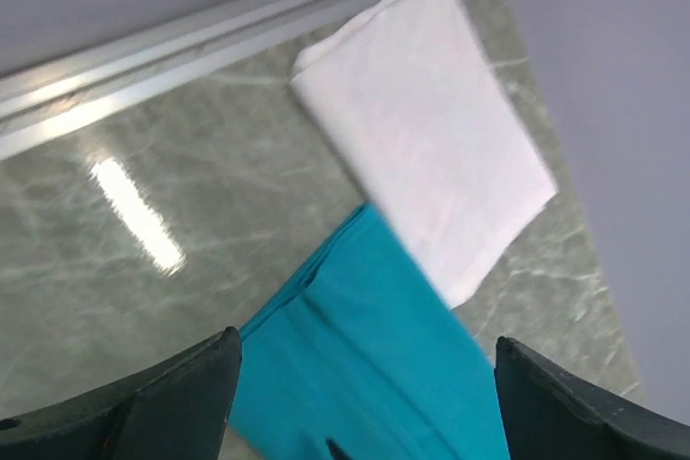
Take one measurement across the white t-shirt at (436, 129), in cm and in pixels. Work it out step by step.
Actual size ≈ 27.7 cm
Edges: (356, 17), (514, 239)
Apparent size = sqrt((514 - 356)^2 + (239 - 17)^2) = 272 px
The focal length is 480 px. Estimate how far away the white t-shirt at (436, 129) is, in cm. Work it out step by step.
Distance = focal length * actual size / apparent size = 480 * 27.7 / 272 = 48.9 cm
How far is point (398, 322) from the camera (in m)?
0.465
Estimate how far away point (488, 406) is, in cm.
53.7
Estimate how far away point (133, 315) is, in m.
0.343
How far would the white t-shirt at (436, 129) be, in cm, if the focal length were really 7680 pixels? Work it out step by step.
Distance = focal length * actual size / apparent size = 7680 * 27.7 / 272 = 782.1 cm
